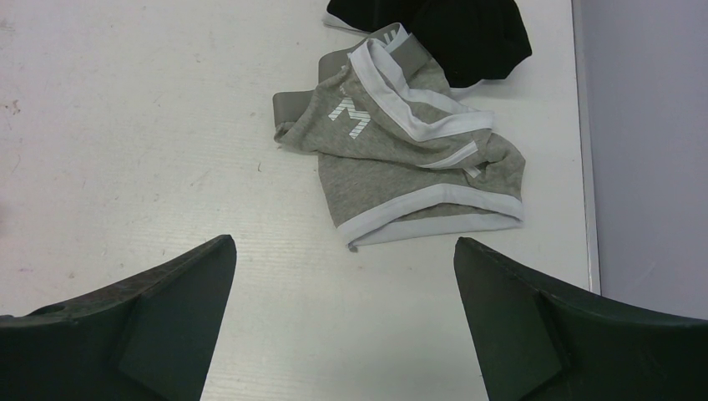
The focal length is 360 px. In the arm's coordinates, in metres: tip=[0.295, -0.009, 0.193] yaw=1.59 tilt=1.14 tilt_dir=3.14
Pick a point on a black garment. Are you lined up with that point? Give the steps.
Black garment: at (470, 31)
Spot straight below the gripper: (339, 274)
Error right in the picture ~ 0.118 m
Error up in the picture ~ 0.214 m
Picture right, in the arm's axes = (cos(yaw), sin(yaw)) = (cos(1.59), sin(1.59)) = (-0.019, 1.000)
Picture up, in the arm's axes = (-sin(yaw), cos(yaw)) = (-1.000, -0.019)
Move = error right * picture right + error up * picture up = 0.118 * (-0.019, 1.000) + 0.214 * (-1.000, -0.019) = (-0.216, 0.114) m
New position = tip + move = (0.295, -0.009) + (-0.216, 0.114) = (0.079, 0.105) m
Distance to move = sqrt((-0.216)**2 + 0.114**2) = 0.244 m
Lined up (within 0.02 m)? 0.244 >= 0.02, so no
